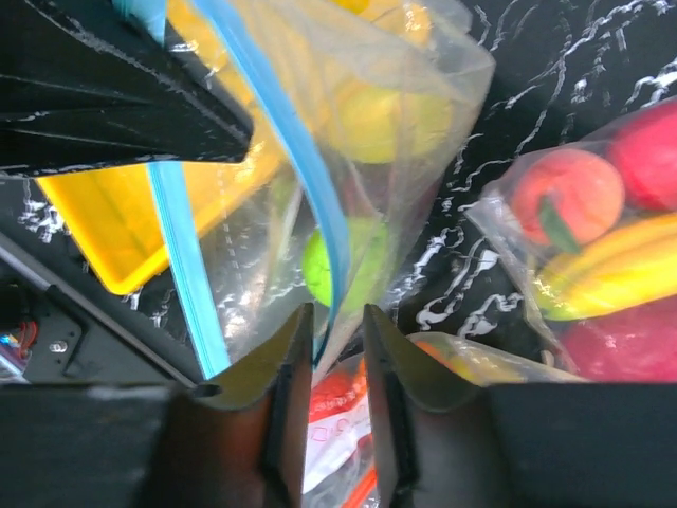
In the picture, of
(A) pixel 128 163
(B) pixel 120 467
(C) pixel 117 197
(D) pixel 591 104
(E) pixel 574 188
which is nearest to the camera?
(B) pixel 120 467

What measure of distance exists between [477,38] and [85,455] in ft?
1.36

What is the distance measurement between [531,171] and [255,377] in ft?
0.93

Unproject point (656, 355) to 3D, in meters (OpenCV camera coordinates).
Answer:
(0.202, 0.062, 0.263)

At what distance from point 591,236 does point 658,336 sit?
0.08 m

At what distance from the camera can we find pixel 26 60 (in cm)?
9.9

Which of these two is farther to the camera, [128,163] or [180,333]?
[180,333]

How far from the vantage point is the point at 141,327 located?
467 mm

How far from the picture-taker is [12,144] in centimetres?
11.4

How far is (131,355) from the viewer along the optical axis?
18.44 inches

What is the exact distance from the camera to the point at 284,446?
0.06m

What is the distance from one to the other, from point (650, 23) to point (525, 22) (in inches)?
3.73

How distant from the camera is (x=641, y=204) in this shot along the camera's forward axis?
11.46 inches

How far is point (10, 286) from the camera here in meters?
0.47

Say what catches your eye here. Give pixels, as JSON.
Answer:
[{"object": "bright green ball", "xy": [365, 257]}]

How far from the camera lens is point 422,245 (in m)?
0.39

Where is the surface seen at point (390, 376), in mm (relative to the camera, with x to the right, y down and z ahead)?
(10, 24, 85)

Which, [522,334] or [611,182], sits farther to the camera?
[522,334]
